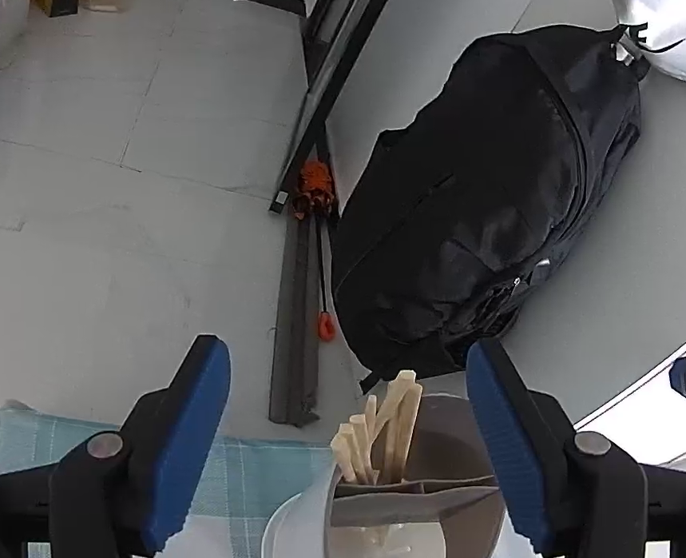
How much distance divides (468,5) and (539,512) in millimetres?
943

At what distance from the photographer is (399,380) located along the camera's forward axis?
0.220 meters

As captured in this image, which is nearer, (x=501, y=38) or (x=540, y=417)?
(x=540, y=417)

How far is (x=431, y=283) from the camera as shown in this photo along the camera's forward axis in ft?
1.692

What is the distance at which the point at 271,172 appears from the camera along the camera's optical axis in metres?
1.301

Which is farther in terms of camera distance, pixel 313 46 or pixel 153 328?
pixel 313 46

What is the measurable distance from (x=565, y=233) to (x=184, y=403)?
446 millimetres

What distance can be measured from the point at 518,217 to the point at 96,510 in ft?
1.406

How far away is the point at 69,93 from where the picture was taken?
3.788 ft

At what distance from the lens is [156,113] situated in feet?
4.134

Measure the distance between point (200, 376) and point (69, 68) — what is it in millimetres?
1515

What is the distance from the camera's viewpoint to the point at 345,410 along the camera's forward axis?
0.919 metres

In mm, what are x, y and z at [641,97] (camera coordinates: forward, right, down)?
(433, 323, -187)

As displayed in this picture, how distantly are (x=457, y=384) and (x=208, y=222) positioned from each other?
2.254 feet

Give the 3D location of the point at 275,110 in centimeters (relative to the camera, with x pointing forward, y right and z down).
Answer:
(151.5, -21.8, -53.9)

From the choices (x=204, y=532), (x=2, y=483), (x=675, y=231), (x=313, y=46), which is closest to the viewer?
(x=2, y=483)

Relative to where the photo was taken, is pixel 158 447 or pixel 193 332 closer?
pixel 158 447

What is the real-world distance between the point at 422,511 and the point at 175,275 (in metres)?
0.813

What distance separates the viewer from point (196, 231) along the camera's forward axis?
1.066 m

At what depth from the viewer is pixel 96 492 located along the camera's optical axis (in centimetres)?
6.8

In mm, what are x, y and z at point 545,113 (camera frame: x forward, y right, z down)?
(408, 188, -149)

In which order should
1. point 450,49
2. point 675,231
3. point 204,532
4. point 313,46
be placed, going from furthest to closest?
1. point 313,46
2. point 450,49
3. point 675,231
4. point 204,532

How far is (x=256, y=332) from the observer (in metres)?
0.967
